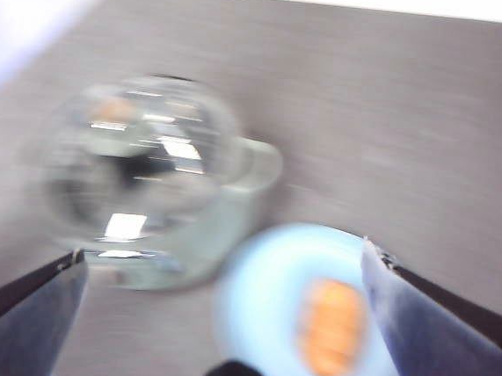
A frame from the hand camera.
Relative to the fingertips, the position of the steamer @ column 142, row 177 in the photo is higher.
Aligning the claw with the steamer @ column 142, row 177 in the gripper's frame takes 11.7 cm left and 11.8 cm down.
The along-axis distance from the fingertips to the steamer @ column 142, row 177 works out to 40.0 cm.
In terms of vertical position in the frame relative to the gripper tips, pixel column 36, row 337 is further down.
